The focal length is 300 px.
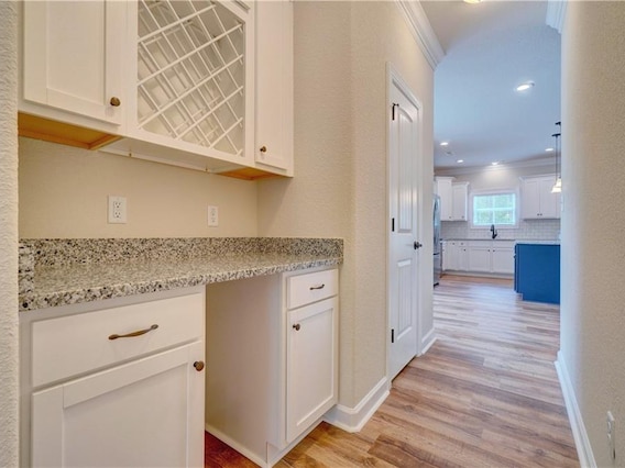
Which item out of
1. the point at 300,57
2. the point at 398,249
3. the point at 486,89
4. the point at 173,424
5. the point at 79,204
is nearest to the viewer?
the point at 173,424

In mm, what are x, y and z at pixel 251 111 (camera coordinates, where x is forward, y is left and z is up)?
(1474, 301, 598)

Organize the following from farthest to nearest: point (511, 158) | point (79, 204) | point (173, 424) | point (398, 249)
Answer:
point (511, 158) > point (398, 249) > point (79, 204) > point (173, 424)

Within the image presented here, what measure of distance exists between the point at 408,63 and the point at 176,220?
1979mm

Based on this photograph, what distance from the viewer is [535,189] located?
691cm

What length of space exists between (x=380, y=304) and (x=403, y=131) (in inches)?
47.9

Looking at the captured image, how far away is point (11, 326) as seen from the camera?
497 mm

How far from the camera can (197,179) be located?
5.15 ft

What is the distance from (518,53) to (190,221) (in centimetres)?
326

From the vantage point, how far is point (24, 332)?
1.99ft

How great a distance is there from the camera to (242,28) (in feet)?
4.71

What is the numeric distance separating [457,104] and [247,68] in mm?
3529

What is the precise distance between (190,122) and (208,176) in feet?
1.21

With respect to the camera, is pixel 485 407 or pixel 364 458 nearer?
pixel 364 458

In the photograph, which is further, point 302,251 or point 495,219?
point 495,219

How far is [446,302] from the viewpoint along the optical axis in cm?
455

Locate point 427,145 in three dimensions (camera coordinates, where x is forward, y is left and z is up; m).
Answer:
(2.73, -1.00, 0.78)

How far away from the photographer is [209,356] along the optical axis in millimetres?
1501

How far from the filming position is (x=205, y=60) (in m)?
1.39

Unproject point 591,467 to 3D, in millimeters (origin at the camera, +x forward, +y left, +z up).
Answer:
(1242, -1084, -912)

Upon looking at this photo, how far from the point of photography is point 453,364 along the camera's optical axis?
2.39 meters

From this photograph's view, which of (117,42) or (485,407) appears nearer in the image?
(117,42)

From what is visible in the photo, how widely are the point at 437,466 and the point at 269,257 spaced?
1.18 meters
